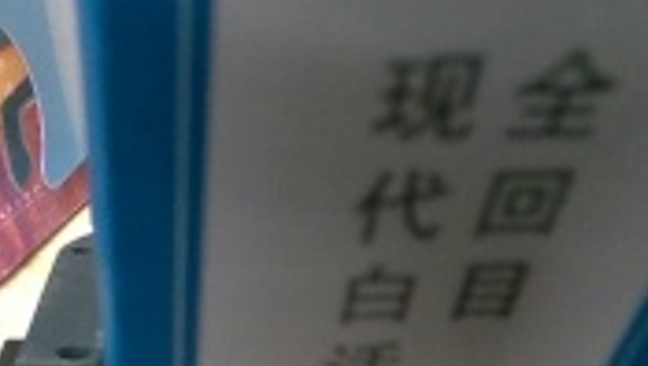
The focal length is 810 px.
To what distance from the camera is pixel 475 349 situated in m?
0.049

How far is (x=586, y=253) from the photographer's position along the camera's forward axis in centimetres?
4.6

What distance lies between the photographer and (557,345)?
5.0 centimetres

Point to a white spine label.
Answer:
(498, 142)

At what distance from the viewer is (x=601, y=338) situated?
0.050m

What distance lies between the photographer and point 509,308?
47 mm

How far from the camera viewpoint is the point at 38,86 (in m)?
0.192

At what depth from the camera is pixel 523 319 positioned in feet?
0.158
